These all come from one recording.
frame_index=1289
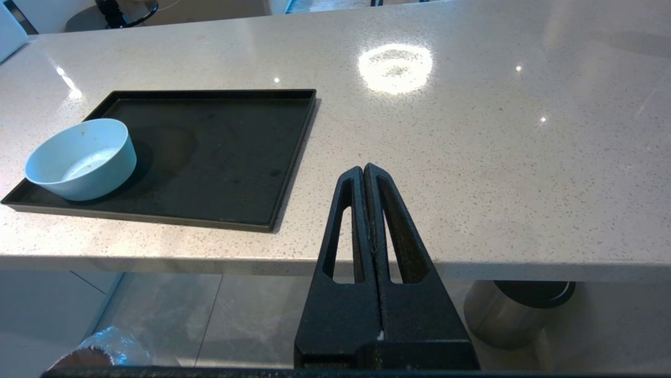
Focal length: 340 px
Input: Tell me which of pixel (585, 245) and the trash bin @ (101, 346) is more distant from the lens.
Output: trash bin @ (101, 346)
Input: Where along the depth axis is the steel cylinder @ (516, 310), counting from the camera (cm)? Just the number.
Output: 81.5
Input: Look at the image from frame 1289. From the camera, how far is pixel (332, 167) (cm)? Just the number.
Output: 40.9
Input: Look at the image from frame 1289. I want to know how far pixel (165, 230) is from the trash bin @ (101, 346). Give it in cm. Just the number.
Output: 69.3
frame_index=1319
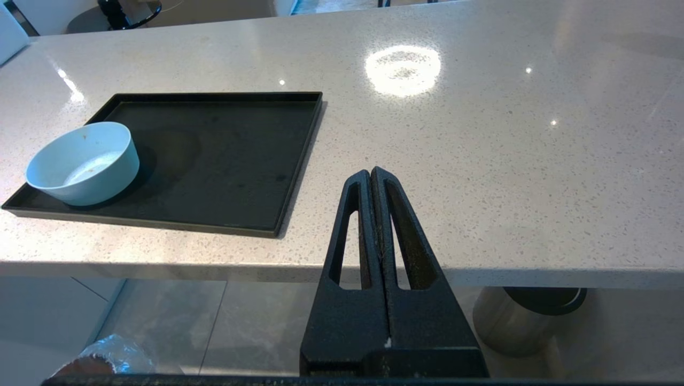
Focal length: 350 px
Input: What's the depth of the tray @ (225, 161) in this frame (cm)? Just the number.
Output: 43.8
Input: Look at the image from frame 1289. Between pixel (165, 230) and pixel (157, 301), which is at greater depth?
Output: pixel (157, 301)
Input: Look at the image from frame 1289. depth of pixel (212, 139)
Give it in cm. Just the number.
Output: 46.2
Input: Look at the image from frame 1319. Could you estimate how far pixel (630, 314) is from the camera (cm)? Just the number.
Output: 70.7
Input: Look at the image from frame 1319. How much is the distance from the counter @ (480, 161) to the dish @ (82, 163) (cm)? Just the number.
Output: 51.2
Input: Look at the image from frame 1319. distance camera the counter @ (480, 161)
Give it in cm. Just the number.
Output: 39.6
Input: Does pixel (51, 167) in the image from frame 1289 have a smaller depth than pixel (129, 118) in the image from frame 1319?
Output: Yes.
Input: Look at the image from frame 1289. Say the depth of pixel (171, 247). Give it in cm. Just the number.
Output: 36.0
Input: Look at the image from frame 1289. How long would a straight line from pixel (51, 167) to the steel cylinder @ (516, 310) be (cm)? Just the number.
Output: 94.5
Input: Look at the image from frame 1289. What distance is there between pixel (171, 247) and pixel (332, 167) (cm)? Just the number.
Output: 20.0
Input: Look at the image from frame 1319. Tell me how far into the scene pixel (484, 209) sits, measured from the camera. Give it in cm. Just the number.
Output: 35.2
